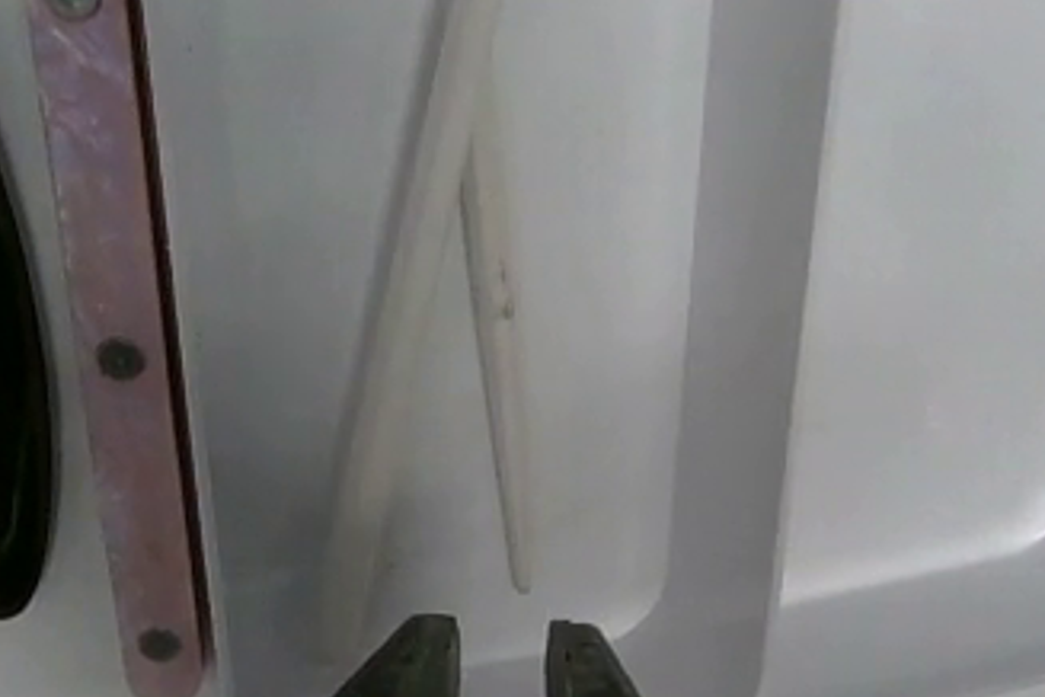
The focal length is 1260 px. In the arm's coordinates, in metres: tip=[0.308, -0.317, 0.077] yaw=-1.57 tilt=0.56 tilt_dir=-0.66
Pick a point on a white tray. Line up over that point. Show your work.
White tray: pixel (941, 65)
Where the gripper would land: (383, 467)
Offset right in the image ~ 0.092 m
Offset up in the image ~ 0.057 m
Image right, in the arm's axes = (cos(yaw), sin(yaw)) = (cos(-1.57), sin(-1.57)) = (0.001, -1.000)
Image up, in the arm's axes = (-sin(yaw), cos(yaw)) = (1.000, 0.001)
Move = offset right * image right + offset up * image up = 0.092 * (0.001, -1.000) + 0.057 * (1.000, 0.001) = (0.057, -0.092) m
New position = tip + move = (0.308, -0.317) + (0.057, -0.092) = (0.365, -0.409) m
Length of the move = sqrt(0.057**2 + (-0.092)**2) = 0.108 m
Already lined up (within 0.02 m)? 0.108 >= 0.02, so no
